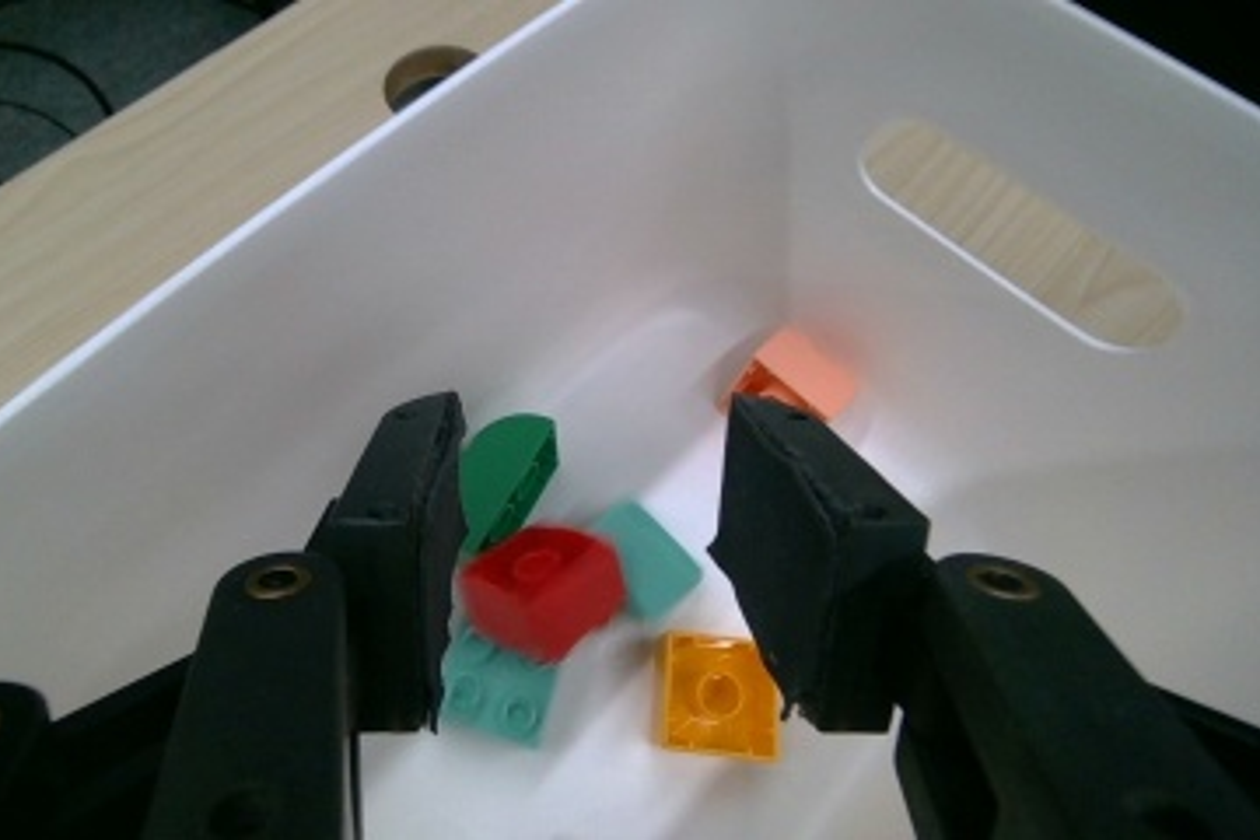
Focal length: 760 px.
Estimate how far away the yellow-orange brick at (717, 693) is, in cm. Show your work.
Actual span ≈ 3.1 cm
Edge pixels: (717, 638), (717, 754)
Span in pixels = 754 - 638 = 116 px
Distance from the camera = focal length · actual span / span in pixels = 760 · 3.1 / 116 = 20.3 cm
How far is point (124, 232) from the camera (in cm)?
29.9
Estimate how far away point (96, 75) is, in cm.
115.8
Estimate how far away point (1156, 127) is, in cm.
14.9
